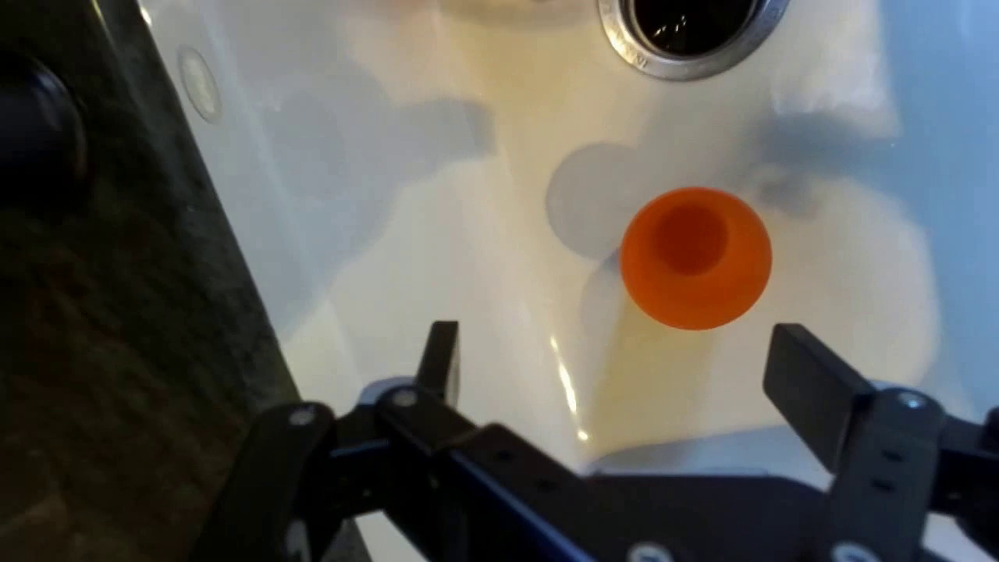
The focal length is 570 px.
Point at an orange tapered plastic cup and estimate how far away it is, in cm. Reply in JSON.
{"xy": [695, 244], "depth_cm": 34.9}
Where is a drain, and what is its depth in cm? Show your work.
Position in the image: (681, 40)
Edge pixels: (609, 40), (763, 40)
Size in the image = 763 − 609 = 154 px
True size ≈ 9.3 cm
Distance from the camera = focal length × true size / size in the image = 570 × 9.3 / 154 = 34.4 cm
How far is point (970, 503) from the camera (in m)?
0.114
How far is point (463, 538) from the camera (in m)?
0.100
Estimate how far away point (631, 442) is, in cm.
42.8
